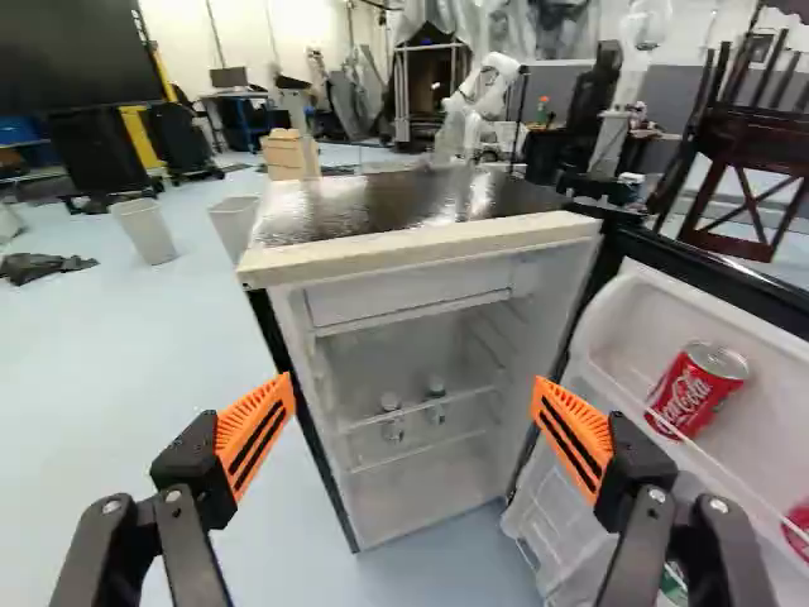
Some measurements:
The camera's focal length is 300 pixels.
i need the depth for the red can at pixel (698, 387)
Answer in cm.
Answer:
Approximately 28.6 cm
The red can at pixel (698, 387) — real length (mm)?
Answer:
Approximately 107 mm
